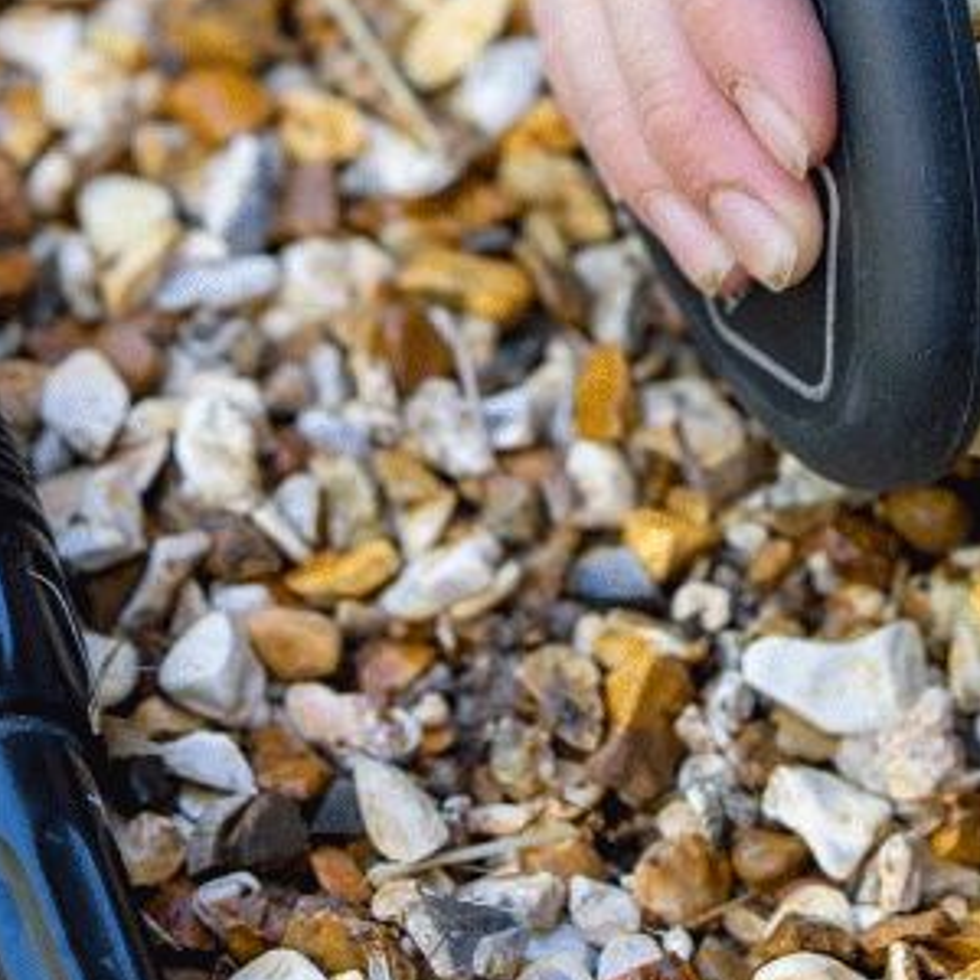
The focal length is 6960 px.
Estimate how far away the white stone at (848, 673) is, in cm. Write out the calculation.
Edges: (744, 682), (928, 662)
True size ≈ 2.6 cm
Size in the image = √((928 - 744)² + (682 - 662)²) = 185 px
Depth = focal length · true size / size in the image = 6960 · 2.6 / 185 = 97.8 cm
